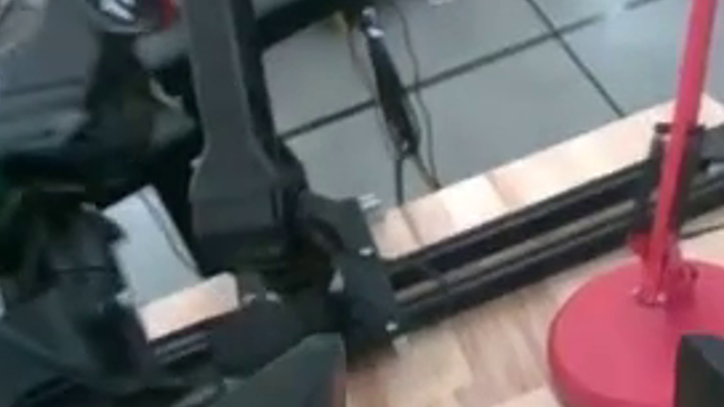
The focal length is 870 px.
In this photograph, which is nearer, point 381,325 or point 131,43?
point 131,43

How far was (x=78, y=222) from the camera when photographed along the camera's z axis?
43.0 cm

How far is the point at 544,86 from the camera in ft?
9.19

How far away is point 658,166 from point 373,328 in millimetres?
263

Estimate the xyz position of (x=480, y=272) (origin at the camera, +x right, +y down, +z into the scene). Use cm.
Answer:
(9.5, 5.5, 68.3)

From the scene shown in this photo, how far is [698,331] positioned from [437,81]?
262.0cm

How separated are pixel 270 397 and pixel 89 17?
0.41 m

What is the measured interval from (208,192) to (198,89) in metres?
0.07

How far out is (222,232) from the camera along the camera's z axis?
593 mm

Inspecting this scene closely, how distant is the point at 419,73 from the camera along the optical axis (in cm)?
321.6

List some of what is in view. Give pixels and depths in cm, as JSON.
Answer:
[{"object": "table", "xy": [507, 373], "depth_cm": 59.7}]

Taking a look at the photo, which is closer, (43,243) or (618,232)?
(43,243)

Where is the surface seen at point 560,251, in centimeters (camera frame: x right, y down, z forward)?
(15.6, 3.8, 66.9)

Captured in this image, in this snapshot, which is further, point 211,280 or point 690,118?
point 211,280

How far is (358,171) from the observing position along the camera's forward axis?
103.23 inches

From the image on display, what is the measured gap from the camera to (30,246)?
403 mm

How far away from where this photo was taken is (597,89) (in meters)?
2.68

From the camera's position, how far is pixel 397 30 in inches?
142.02
